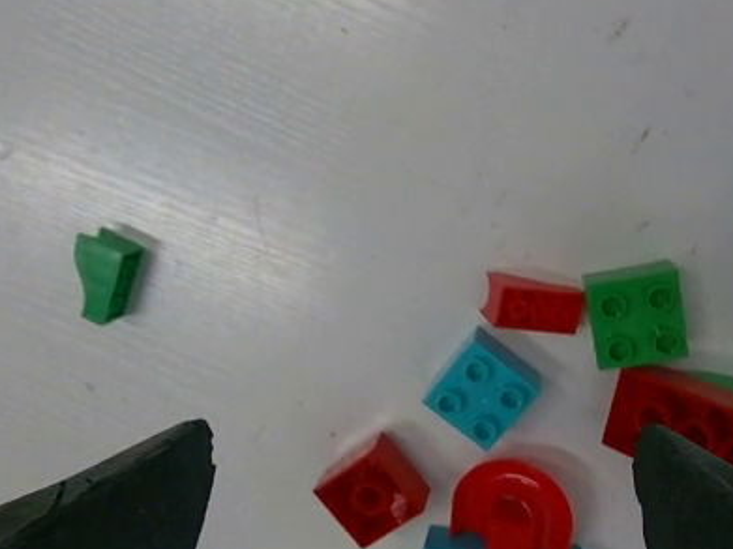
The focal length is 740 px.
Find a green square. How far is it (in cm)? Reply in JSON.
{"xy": [638, 315], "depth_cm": 25.2}
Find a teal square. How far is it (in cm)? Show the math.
Pixel: (482, 386)
Edges: (456, 427), (514, 354)
Apparent size = sqrt((514 - 456)**2 + (427 - 354)**2) = 93 px
Real size ~ 3.5 cm
Distance from the camera = focal length * real size / apparent size = 740 * 3.5 / 93 = 27.8 cm
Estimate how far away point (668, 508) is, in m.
0.126
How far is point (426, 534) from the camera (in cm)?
31.0
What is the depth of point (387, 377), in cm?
29.1
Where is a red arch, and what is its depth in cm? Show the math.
Pixel: (512, 506)
Edges: (455, 500), (572, 516)
Apparent size = sqrt((572 - 455)**2 + (516 - 500)**2) = 118 px
Real size ~ 4.7 cm
Distance from the camera = focal length * real size / apparent size = 740 * 4.7 / 118 = 29.5 cm
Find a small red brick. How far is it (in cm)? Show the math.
Pixel: (372, 488)
Edges: (337, 520), (413, 463)
Apparent size = sqrt((413 - 337)**2 + (520 - 463)**2) = 95 px
Real size ~ 3.7 cm
Distance from the camera = focal length * real size / apparent size = 740 * 3.7 / 95 = 28.8 cm
